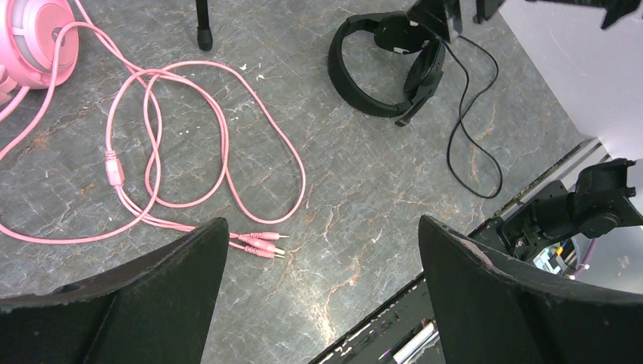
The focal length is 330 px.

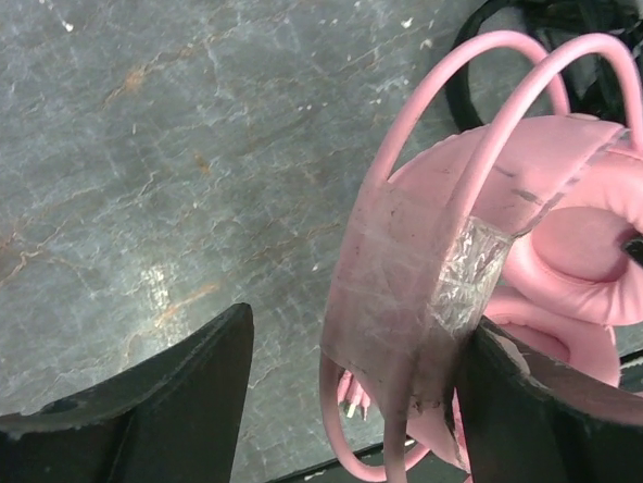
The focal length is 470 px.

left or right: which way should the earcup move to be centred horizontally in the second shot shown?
left
